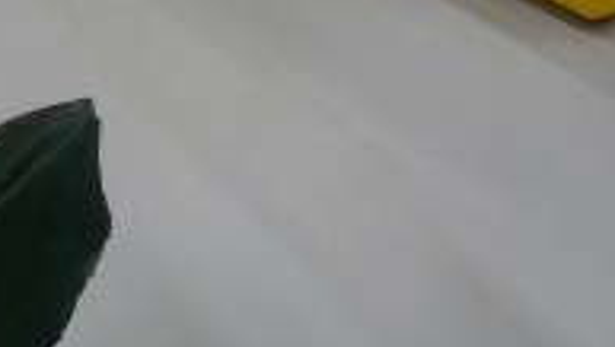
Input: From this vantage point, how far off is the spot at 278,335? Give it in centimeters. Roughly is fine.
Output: 18 centimeters
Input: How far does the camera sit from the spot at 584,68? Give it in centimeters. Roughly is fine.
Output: 27 centimeters
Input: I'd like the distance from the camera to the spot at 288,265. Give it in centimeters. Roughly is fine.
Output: 19 centimeters
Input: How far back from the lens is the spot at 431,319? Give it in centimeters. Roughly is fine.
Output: 18 centimeters
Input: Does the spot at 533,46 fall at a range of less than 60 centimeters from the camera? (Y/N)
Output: Y
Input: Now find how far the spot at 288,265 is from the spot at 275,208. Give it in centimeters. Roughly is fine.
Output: 2 centimeters
